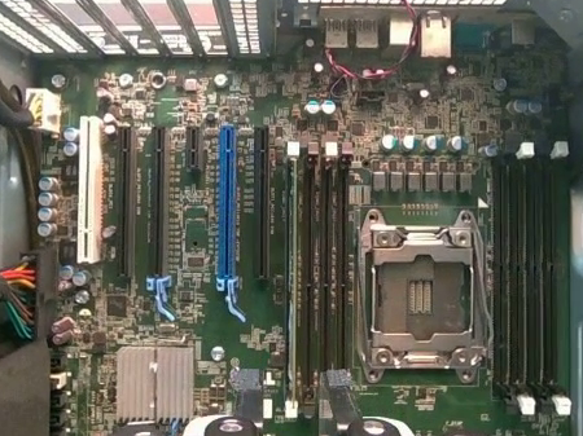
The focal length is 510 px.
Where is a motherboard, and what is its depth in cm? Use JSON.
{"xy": [279, 221], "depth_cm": 30.9}
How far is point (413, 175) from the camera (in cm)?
30.4
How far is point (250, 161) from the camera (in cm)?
31.1
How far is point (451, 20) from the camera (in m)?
0.29
